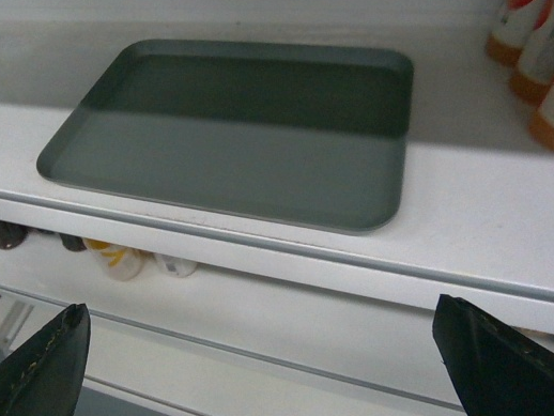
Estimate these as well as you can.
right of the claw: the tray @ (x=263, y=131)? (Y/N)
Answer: Y.
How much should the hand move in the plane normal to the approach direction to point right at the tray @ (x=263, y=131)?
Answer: Right by 2.8 centimeters; down by 7.0 centimeters.
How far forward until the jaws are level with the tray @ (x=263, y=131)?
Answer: 34.6 centimeters.
